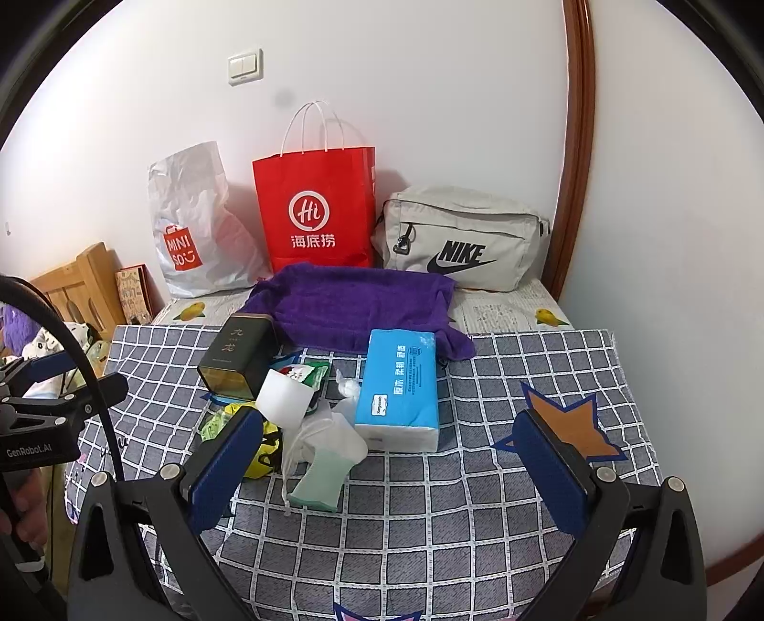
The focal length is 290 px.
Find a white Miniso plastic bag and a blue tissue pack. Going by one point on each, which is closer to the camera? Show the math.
White Miniso plastic bag: at (208, 253), depth: about 50.1 cm
Blue tissue pack: at (396, 414), depth: about 29.5 cm
Comparison: 29.5 < 50.1
Answer: blue tissue pack
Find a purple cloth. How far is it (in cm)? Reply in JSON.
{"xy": [319, 307], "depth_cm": 54.2}
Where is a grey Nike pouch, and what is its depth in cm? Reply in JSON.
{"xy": [481, 240], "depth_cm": 55.6}
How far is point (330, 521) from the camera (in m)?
0.249
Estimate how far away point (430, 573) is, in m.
0.196
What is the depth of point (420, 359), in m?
0.357
